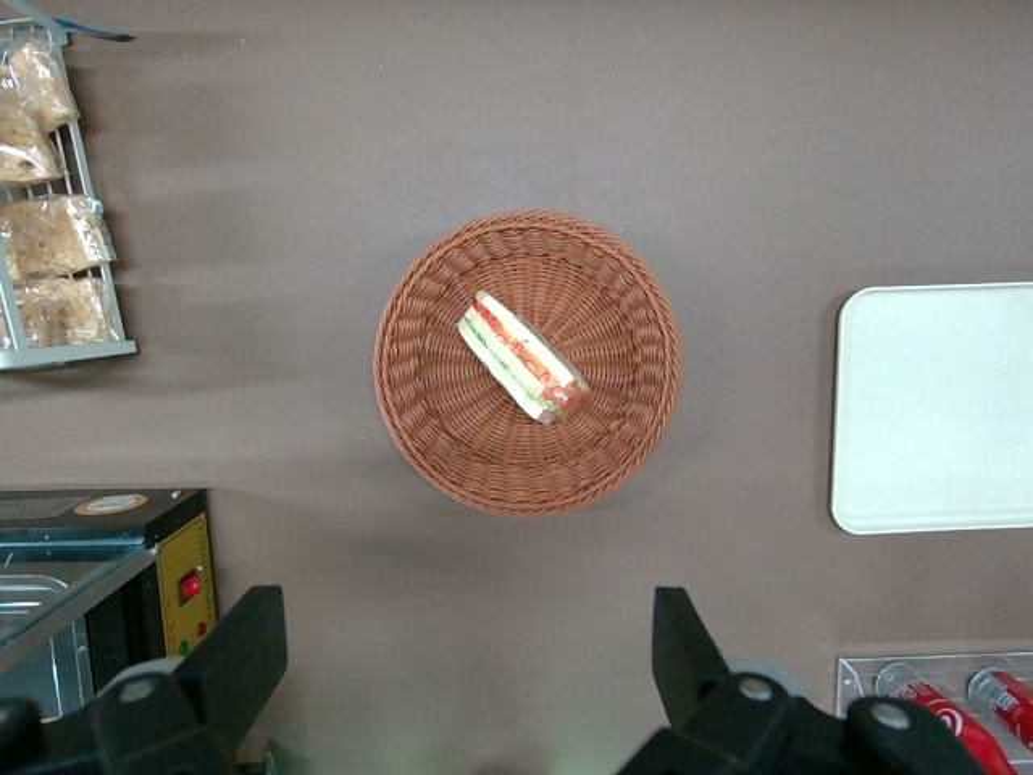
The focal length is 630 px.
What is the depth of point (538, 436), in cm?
62.0
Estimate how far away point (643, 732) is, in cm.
72.1
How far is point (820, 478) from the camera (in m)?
0.648
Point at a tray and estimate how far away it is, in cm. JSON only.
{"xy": [933, 370], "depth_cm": 62.8}
